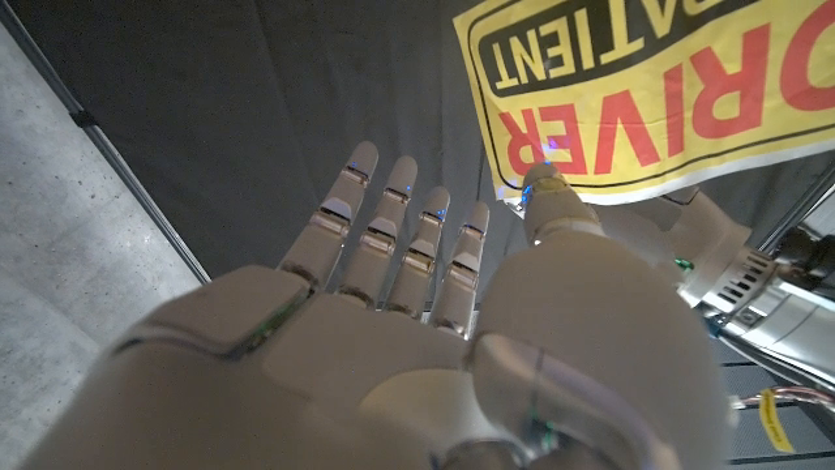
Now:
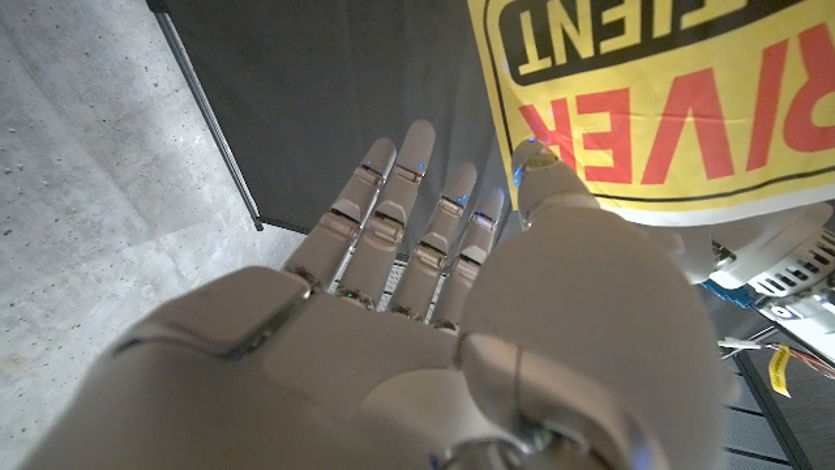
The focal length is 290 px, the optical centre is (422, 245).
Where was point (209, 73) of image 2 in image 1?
[150, 173]
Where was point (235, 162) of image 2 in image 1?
[191, 253]
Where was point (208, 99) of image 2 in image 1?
[152, 198]
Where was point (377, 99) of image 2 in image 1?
[325, 161]
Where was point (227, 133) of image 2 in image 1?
[180, 228]
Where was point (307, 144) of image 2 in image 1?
[263, 218]
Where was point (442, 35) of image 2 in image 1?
[374, 92]
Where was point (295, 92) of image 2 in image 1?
[242, 171]
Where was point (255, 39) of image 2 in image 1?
[192, 132]
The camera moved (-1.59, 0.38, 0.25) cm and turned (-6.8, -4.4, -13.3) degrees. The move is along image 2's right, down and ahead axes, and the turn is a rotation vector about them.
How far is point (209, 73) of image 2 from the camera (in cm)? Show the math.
In image 1: (150, 173)
Lens distortion: small, but non-square pixels can throw off triangulation
Estimated depth ≈ 63.9 cm
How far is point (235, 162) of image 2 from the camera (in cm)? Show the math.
In image 1: (191, 253)
Lens distortion: small
Without the rotation = (191, 253) rotated by (6.8, 4.4, 13.3) degrees = (230, 171)
Disparity in y = 171 - 162 = 9 px, too small to triangulate
Estimated depth ≈ 81.2 cm
